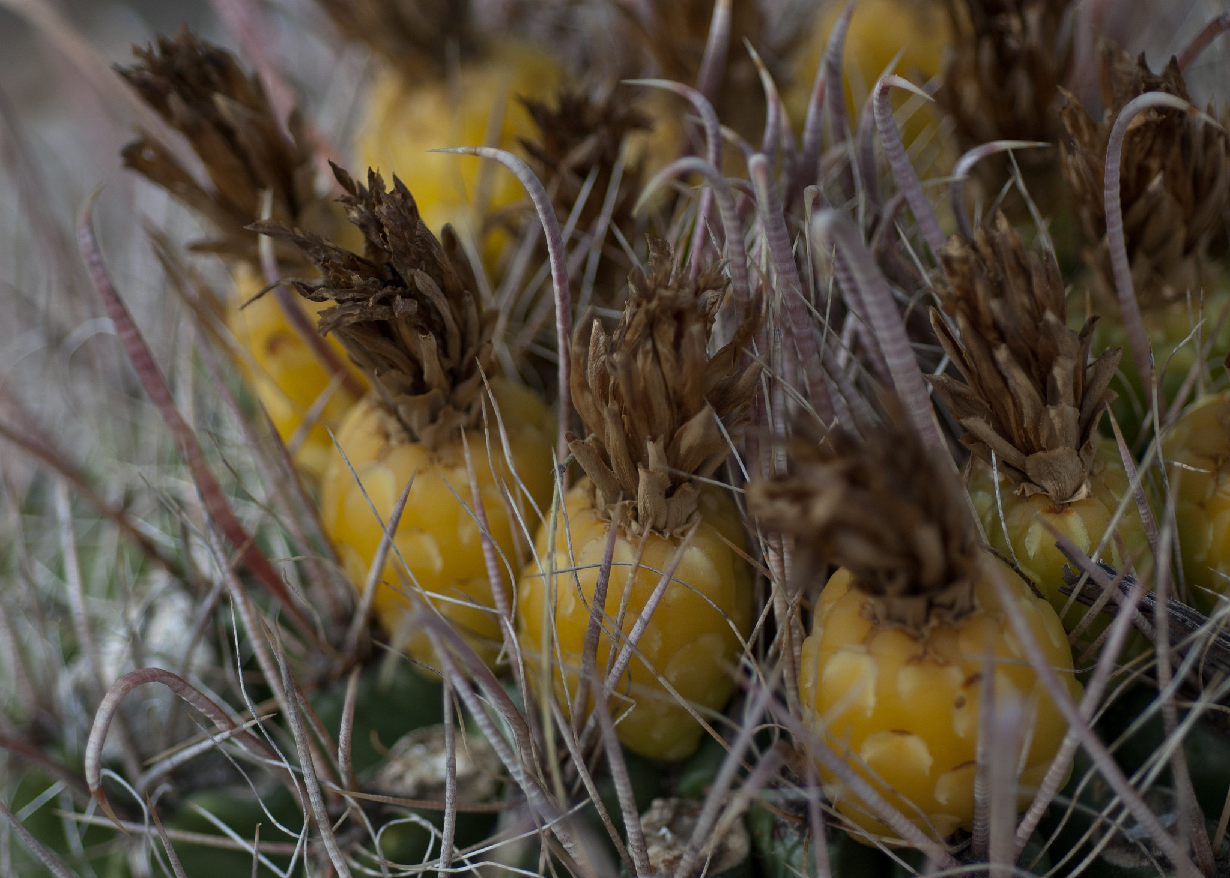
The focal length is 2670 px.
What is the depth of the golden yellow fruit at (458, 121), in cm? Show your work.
Endpoints: (554, 60), (489, 270)
Real size ≈ 3.1 cm
Size in the image = √((554 − 489)² + (270 − 60)²) = 220 px
Distance = focal length × real size / size in the image = 2670 × 3.1 / 220 = 37.6 cm
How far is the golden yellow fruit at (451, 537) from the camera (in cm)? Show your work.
Endpoints: (491, 376), (491, 664)
Real size ≈ 3.4 cm
Size in the image = 664 − 376 = 288 px
Distance = focal length × real size / size in the image = 2670 × 3.4 / 288 = 31.5 cm
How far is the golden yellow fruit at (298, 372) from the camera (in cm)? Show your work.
Endpoints: (238, 264), (319, 478)
Real size ≈ 3.0 cm
Size in the image = √((319 − 238)² + (478 − 264)²) = 229 px
Distance = focal length × real size / size in the image = 2670 × 3.0 / 229 = 35.0 cm
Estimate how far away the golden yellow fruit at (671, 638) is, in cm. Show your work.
Endpoints: (703, 492), (701, 736)
Real size ≈ 2.7 cm
Size in the image = √((703 − 701)² + (736 − 492)²) = 244 px
Distance = focal length × real size / size in the image = 2670 × 2.7 / 244 = 29.5 cm
